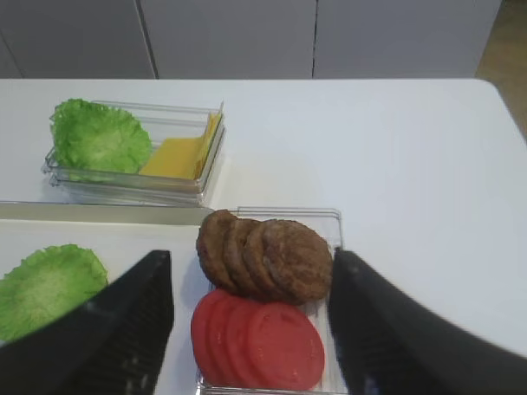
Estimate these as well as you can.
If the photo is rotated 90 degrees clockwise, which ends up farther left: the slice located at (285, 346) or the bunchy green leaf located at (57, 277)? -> The slice
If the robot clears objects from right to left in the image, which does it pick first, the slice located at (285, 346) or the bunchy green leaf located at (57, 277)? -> The slice
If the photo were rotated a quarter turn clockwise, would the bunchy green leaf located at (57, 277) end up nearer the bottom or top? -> Top
